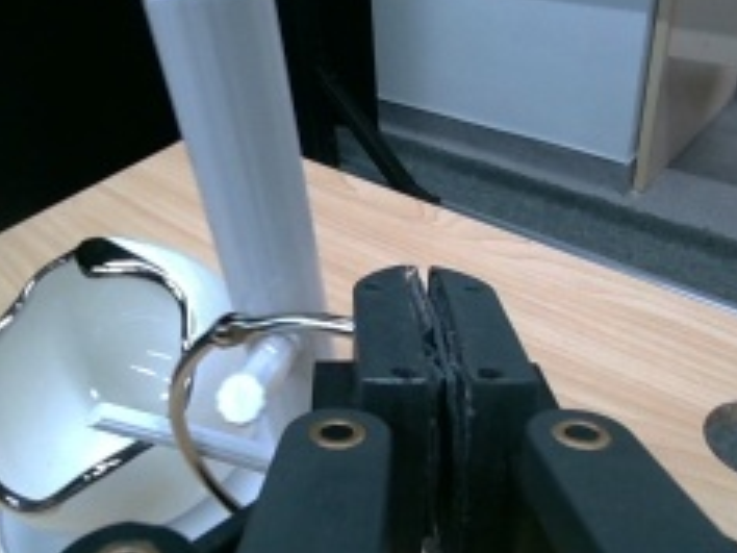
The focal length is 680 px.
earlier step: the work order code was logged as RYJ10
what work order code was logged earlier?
RYJ10

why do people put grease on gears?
it cuts friction and wear so the gears run smoothly and last longer.

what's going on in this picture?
a dark gripper with its jaws closed is over a wood-look table, next to a white stand and a shiny white bowl-like container with a metallic rim.

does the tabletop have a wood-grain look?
yes, it has a light wood-grain surface.

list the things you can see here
gripper jaws, white post, white container with metallic trim, curved metal piece, wood-look table

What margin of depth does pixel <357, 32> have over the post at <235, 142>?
The gap is 156.3 centimeters.

